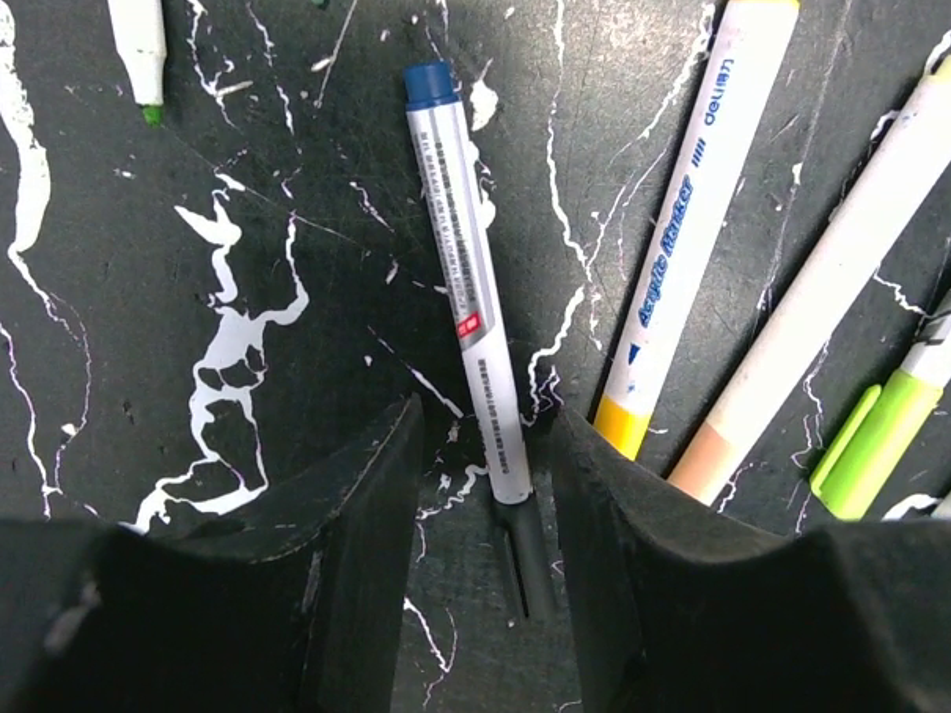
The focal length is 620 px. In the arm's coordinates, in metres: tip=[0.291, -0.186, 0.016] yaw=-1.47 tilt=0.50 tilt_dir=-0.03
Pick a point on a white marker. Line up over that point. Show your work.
White marker: pixel (760, 18)
Spot straight below the gripper: (484, 418)
Error right in the image: about 0.050 m
Error up in the image: about 0.086 m
Image right, in the arm's axes = (cos(yaw), sin(yaw)) = (cos(-1.47), sin(-1.47)) = (0.101, -0.995)
Image up, in the arm's axes = (-sin(yaw), cos(yaw)) = (0.995, 0.101)
Move = error right * image right + error up * image up = 0.050 * (0.101, -0.995) + 0.086 * (0.995, 0.101) = (0.091, -0.041) m
Goal = tip + move = (0.291, -0.186) + (0.091, -0.041) = (0.382, -0.227) m
Length of the move = sqrt(0.091^2 + (-0.041)^2) = 0.100 m
Lined up before the move (within 0.02 m)? 0.100 >= 0.02, so no
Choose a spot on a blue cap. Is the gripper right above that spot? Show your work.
Blue cap: pixel (428, 80)
Spot straight below the gripper: (484, 418)
Error right in the image: about -0.011 m
Error up in the image: about 0.076 m
Image right, in the arm's axes = (cos(yaw), sin(yaw)) = (cos(-1.47), sin(-1.47)) = (0.101, -0.995)
Image up, in the arm's axes = (-sin(yaw), cos(yaw)) = (0.995, 0.101)
Move = error right * image right + error up * image up = -0.011 * (0.101, -0.995) + 0.076 * (0.995, 0.101) = (0.075, 0.019) m
Goal = tip + move = (0.291, -0.186) + (0.075, 0.019) = (0.366, -0.167) m
Length of the move = sqrt(0.075^2 + 0.019^2) = 0.077 m
Lined up (within 0.02 m)? 0.077 >= 0.02, so no
